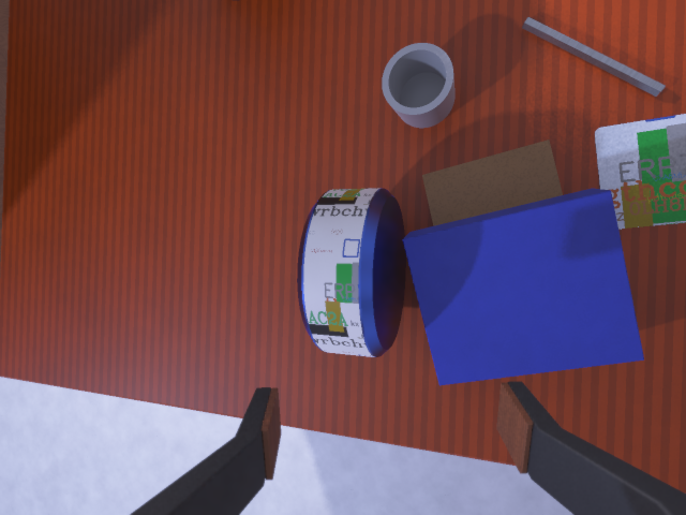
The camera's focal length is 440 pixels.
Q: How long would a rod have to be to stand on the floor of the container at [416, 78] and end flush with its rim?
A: About 2.6 cm.
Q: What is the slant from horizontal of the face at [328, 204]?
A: About 48 deg.
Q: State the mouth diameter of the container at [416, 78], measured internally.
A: About 3.1 cm.
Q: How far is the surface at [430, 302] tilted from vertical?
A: About 79 deg.
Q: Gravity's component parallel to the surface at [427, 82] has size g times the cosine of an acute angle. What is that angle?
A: About 90 deg.
